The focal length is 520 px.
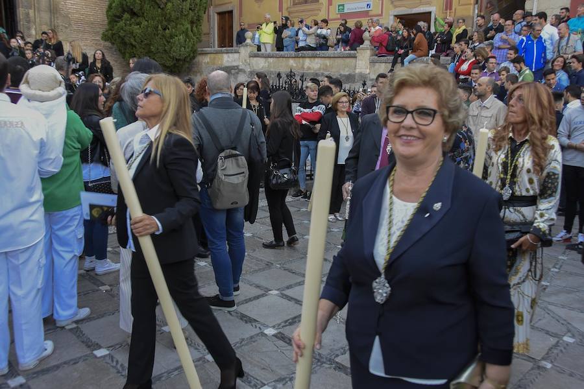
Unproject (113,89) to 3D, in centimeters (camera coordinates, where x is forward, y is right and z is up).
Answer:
(508, -176, 103)

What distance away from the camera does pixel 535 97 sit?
10.3 ft

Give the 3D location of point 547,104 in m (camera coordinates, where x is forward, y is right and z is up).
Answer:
(3.15, 1.56, 0.55)

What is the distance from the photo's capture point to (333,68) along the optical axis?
18.9 metres

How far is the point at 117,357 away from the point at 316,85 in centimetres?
608

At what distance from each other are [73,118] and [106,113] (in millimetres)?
902

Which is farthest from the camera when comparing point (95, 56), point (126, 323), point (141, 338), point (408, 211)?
point (95, 56)

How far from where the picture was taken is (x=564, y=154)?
22.4 ft

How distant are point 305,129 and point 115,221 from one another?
5608 mm

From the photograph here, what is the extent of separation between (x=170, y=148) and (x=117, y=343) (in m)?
1.73

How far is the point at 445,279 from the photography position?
1.61 meters

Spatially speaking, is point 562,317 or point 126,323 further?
point 562,317

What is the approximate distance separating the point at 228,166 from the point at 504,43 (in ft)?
35.2

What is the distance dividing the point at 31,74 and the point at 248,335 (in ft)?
8.01

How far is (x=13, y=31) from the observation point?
73.4 ft

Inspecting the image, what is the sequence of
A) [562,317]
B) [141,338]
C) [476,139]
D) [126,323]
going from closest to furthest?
[141,338]
[126,323]
[562,317]
[476,139]

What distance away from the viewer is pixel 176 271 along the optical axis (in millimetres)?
2826

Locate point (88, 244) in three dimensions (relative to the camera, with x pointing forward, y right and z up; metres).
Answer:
(5.14, -2.02, -0.49)

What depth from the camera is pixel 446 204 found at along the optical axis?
1.65 metres

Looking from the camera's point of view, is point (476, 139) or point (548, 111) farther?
point (476, 139)

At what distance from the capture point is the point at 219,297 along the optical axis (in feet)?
14.0

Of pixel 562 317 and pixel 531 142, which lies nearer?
pixel 531 142

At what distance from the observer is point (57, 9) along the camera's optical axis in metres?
21.8
